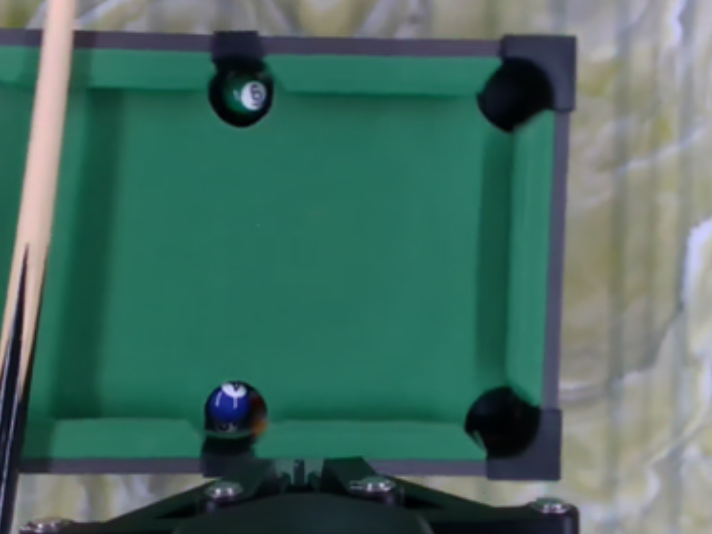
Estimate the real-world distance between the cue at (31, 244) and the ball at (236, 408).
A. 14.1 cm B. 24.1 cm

A

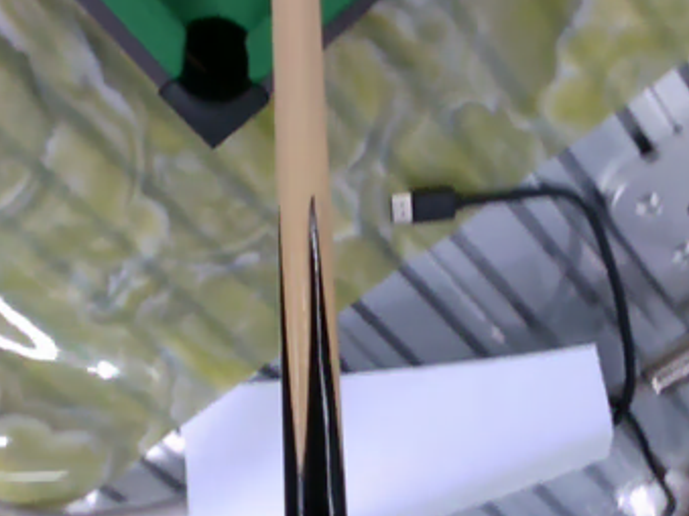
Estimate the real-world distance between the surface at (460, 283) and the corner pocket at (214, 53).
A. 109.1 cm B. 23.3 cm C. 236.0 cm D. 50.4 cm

B

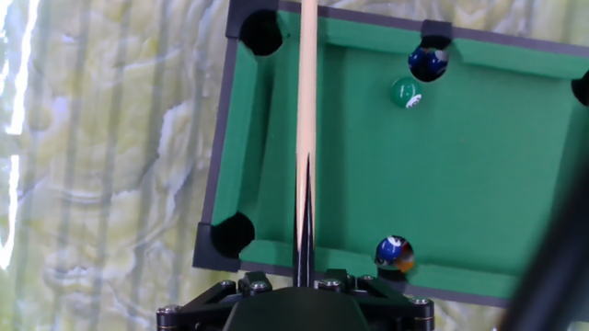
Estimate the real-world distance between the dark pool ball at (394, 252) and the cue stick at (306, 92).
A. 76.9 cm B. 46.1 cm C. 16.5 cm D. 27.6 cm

C

